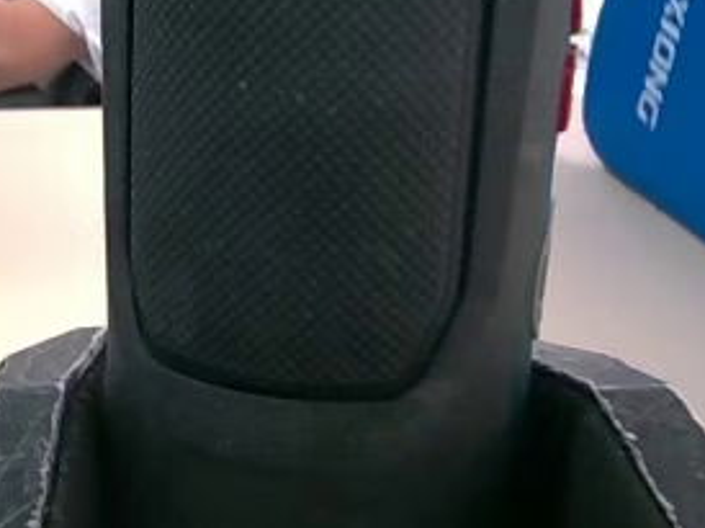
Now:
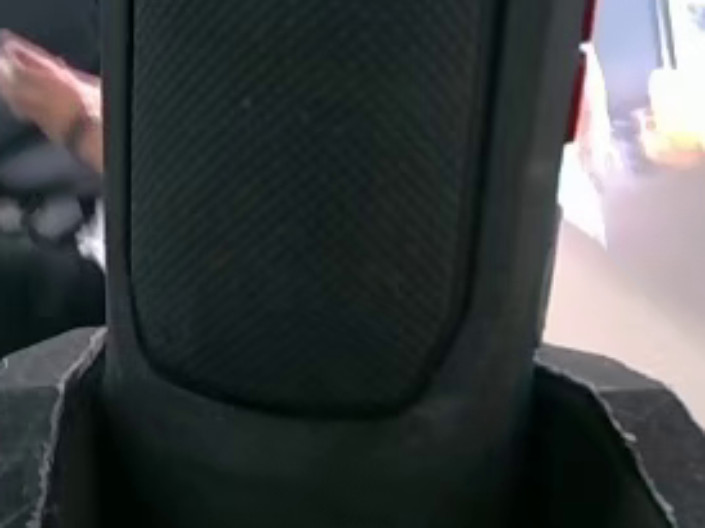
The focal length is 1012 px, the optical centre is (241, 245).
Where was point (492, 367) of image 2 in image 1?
on the gripper
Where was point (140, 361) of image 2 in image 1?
on the gripper
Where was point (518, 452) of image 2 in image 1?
on the gripper
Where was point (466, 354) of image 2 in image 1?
on the gripper
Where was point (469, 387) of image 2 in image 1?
on the gripper
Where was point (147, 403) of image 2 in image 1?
on the gripper
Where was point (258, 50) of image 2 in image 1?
on the gripper
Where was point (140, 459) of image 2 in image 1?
on the gripper
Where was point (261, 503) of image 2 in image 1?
on the gripper
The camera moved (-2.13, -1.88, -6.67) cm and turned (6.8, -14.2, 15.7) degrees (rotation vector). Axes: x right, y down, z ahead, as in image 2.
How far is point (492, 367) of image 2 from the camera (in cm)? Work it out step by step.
Match in image 1: it moves with the camera, so can't triangulate
Estimated depth: about 6.9 cm
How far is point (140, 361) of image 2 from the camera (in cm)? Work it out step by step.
Match in image 1: it moves with the camera, so can't triangulate
Estimated depth: about 7.1 cm
